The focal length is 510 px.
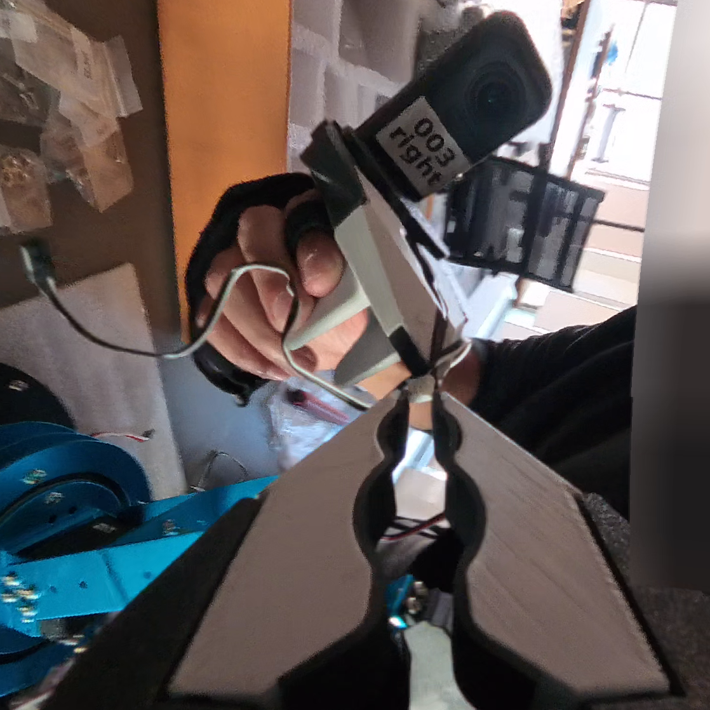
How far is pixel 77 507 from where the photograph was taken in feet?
0.824

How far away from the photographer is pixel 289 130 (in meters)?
0.337

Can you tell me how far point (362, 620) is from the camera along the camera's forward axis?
2.62 inches

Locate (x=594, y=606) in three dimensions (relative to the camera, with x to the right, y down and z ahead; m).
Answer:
(0.034, 0.036, 0.064)

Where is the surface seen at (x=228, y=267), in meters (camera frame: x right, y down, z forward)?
(-0.050, -0.034, 0.236)

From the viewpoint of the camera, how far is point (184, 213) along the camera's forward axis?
15.10 inches

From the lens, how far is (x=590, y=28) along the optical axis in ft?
7.048

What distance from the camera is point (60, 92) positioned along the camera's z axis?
0.979 feet

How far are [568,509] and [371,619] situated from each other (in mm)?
41

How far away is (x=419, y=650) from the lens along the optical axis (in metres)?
0.165

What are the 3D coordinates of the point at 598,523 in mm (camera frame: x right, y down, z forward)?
(42, 29, 80)

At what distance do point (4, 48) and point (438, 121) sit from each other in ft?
0.638

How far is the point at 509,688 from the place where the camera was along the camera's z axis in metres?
0.061

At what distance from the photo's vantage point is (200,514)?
0.229m
